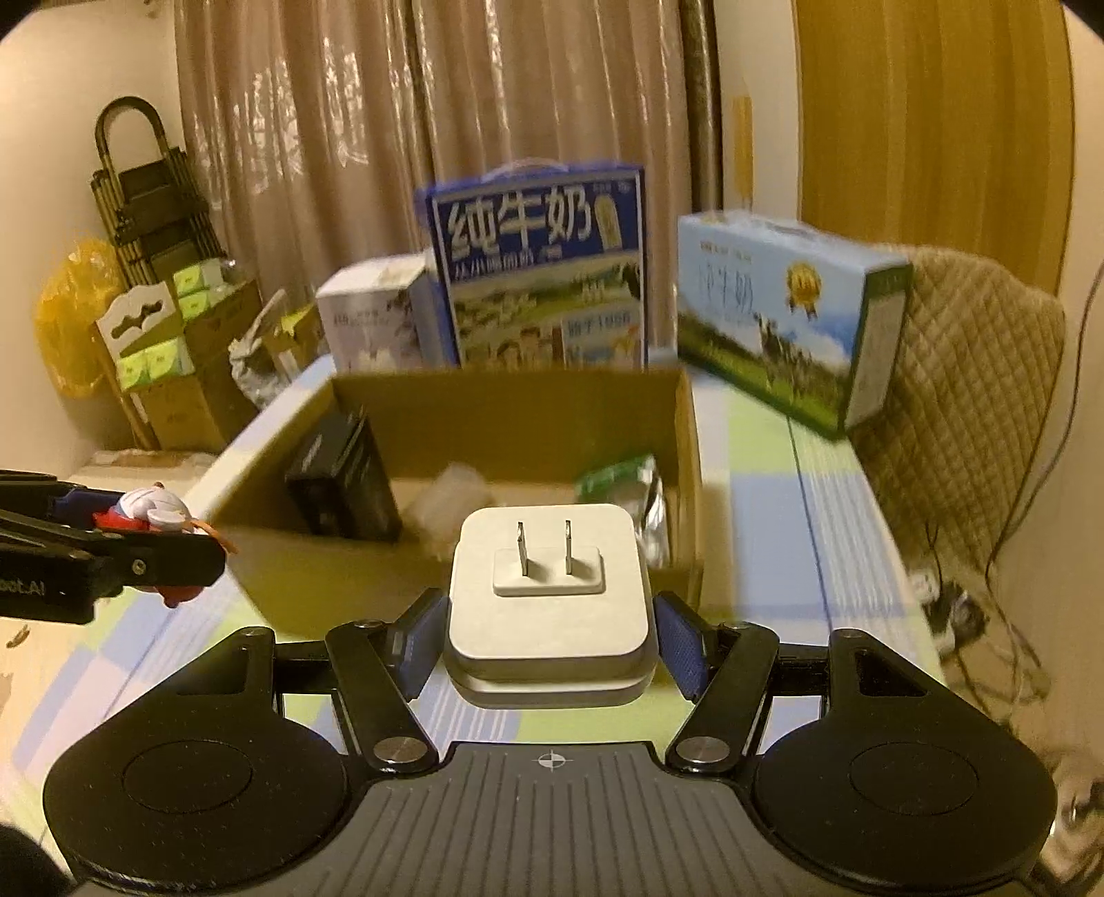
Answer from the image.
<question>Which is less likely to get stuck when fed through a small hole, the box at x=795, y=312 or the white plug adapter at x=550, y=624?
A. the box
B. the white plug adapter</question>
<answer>B.</answer>
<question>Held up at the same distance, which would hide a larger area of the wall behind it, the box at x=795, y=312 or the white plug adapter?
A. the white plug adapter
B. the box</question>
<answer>B.</answer>
